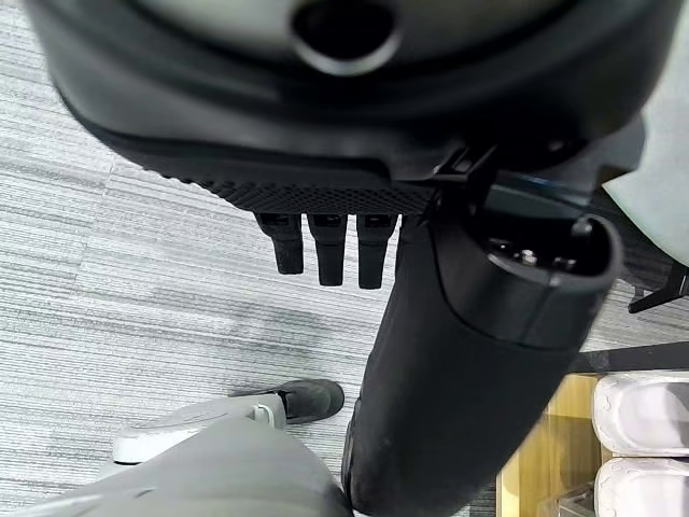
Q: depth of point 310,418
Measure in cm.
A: Around 51.8 centimeters.
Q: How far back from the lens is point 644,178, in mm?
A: I'd say 537 millimeters.
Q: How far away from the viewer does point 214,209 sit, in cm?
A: I'd estimate 55.7 centimeters.
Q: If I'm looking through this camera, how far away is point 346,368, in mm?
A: It's about 556 millimeters away.
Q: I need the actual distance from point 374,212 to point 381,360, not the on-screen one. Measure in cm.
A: The distance is about 4.2 centimeters.
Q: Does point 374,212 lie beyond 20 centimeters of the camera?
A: no
